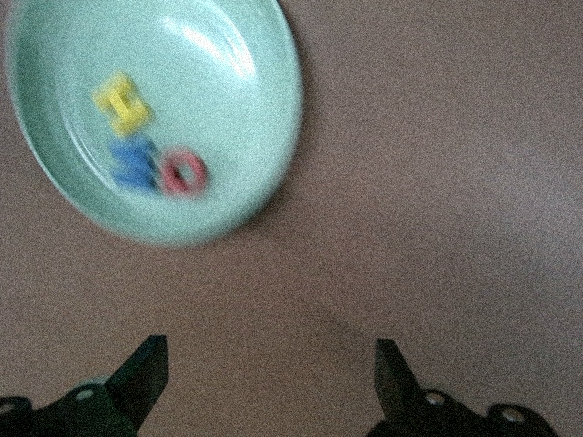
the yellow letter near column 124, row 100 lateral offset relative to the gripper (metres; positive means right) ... -0.110
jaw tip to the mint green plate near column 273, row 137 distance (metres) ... 0.139
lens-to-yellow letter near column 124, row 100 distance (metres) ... 0.247
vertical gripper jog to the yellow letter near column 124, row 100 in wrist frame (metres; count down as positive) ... -0.140
